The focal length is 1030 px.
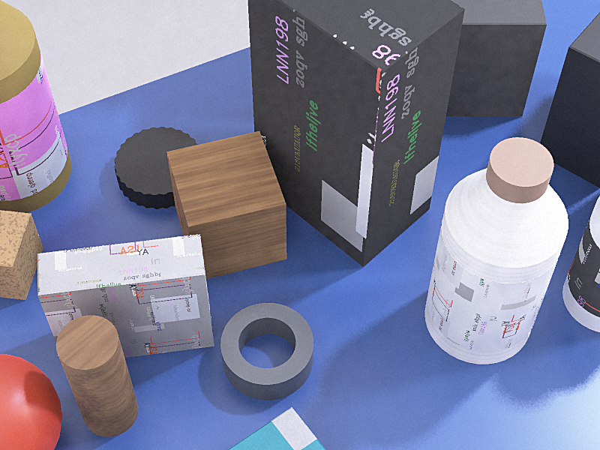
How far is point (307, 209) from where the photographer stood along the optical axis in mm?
631

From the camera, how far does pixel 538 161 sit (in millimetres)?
486

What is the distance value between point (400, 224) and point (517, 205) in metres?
0.142

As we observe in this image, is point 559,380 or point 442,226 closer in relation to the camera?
point 442,226

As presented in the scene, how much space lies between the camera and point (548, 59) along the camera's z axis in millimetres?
725

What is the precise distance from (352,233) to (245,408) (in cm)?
12.0

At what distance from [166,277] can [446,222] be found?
145 millimetres

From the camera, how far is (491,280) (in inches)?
20.28

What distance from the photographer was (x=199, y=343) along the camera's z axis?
0.586 m

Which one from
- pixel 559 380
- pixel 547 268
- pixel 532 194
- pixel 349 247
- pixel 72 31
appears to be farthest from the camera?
pixel 72 31

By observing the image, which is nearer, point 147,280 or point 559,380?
point 147,280

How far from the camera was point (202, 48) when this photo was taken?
194.0 cm

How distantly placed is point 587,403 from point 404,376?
0.335ft

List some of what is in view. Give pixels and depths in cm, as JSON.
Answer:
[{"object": "bottle", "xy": [496, 254], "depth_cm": 50.2}, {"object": "box", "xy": [132, 292], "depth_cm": 53.3}, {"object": "cap", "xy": [149, 166], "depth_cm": 65.0}]

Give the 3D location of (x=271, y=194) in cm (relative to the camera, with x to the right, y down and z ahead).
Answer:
(-1.6, -1.7, 58.5)

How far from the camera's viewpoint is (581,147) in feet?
2.113

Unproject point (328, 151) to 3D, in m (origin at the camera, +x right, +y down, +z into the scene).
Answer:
(0.016, -0.040, 0.568)

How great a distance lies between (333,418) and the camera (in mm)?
566
